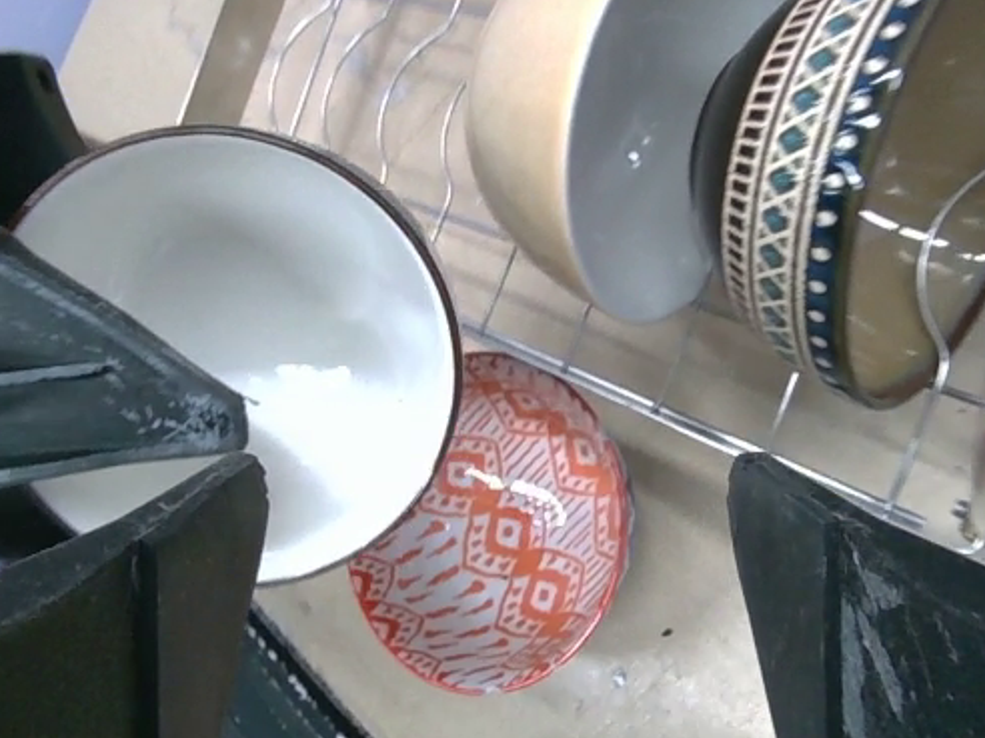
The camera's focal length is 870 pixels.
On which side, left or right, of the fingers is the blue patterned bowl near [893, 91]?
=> right
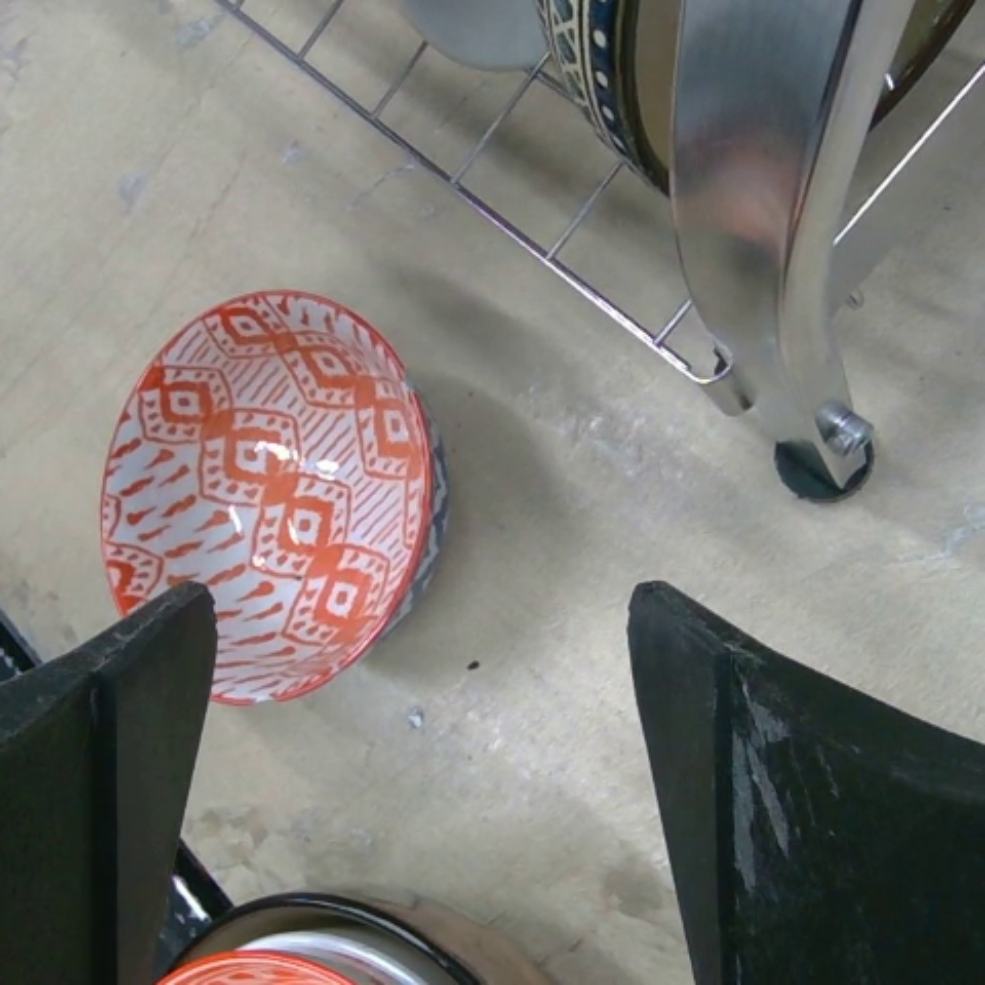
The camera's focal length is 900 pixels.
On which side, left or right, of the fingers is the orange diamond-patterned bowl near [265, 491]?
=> left
